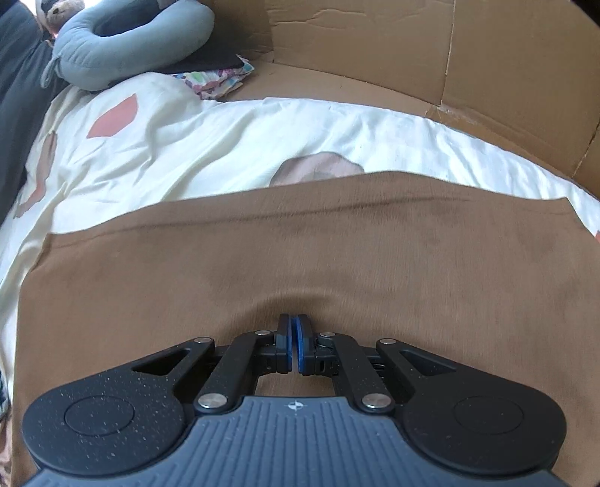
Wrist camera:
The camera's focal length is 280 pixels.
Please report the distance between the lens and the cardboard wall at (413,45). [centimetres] 26.3 centimetres
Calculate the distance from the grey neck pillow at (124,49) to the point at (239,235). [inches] 13.2 inches
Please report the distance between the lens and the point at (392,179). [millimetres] 191 millimetres
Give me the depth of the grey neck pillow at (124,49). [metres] 0.249 metres
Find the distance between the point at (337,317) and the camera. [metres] 0.159 metres
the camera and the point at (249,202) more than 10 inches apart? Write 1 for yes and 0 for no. 0
